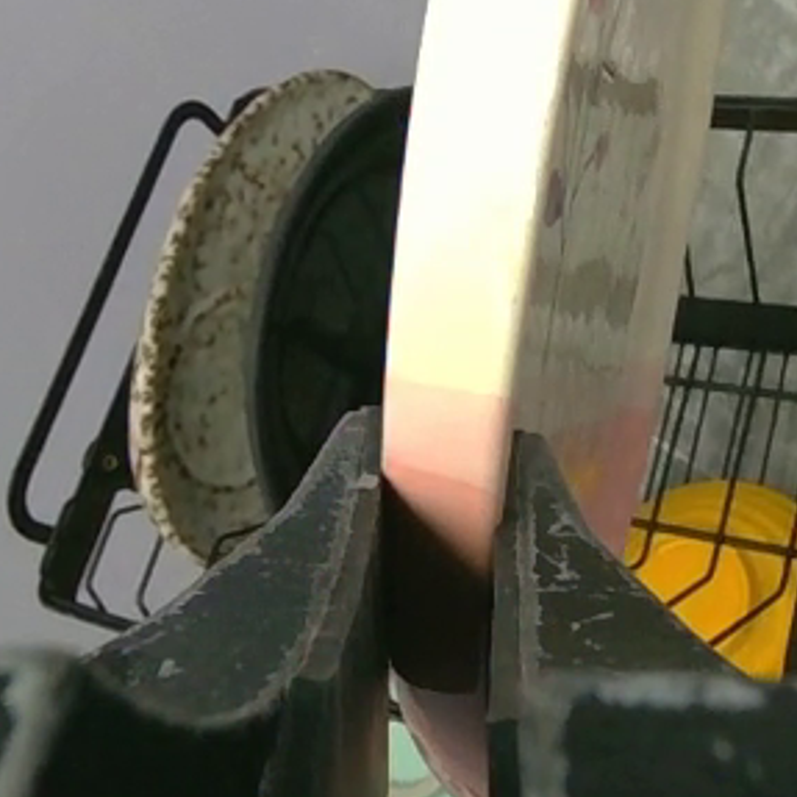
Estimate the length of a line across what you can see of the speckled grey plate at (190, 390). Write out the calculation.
Real span ≈ 15.2 cm
Opposite edges: (176, 542), (286, 83)
Apparent span = √((286 − 176)² + (542 − 83)²) = 472 px
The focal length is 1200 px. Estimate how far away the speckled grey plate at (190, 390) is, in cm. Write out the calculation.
Depth = focal length × real span ÷ apparent span = 1200 × 15.2 ÷ 472 = 38.6 cm
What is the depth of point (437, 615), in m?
0.088
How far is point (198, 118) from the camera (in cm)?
45.2
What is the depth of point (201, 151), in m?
0.482
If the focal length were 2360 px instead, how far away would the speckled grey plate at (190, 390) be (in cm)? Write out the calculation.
Depth = focal length × real span ÷ apparent span = 2360 × 15.2 ÷ 472 = 76.0 cm
